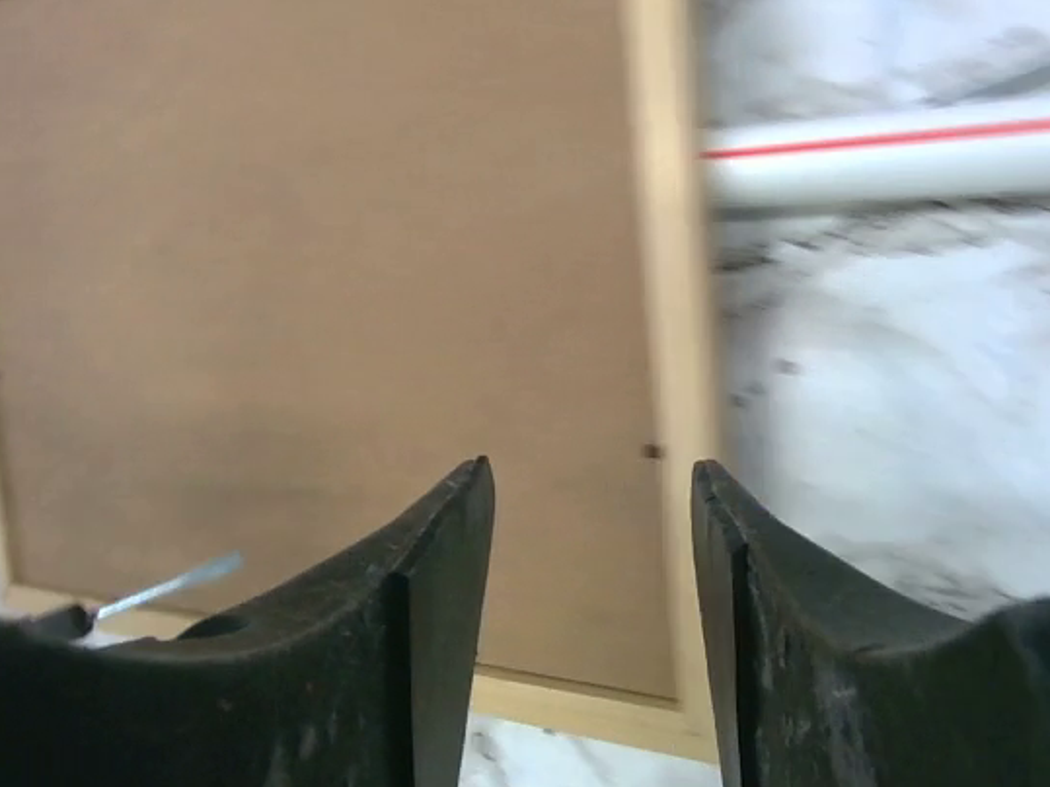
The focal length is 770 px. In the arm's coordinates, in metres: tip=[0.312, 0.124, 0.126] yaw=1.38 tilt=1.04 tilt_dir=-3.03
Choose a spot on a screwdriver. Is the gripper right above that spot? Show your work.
Screwdriver: pixel (71, 622)
Going straight down, the gripper lands at: (764, 462)
Gap right in the picture ≈ -0.195 m
Gap up in the picture ≈ -0.046 m
Picture right, in the arm's axes = (cos(yaw), sin(yaw)) = (cos(1.38), sin(1.38)) = (0.190, 0.982)
Picture up, in the arm's axes = (-sin(yaw), cos(yaw)) = (-0.982, 0.190)
Move = gap right × picture right + gap up × picture up = -0.195 × (0.190, 0.982) + (-0.046) × (-0.982, 0.190) = (0.008, -0.200) m
Goal = tip + move = (0.312, 0.124) + (0.008, -0.200) = (0.320, -0.076) m
Length of the move = √(0.008² + (-0.200)²) = 0.200 m
Lined up (within 0.02 m)? 0.200 ≥ 0.02, so no
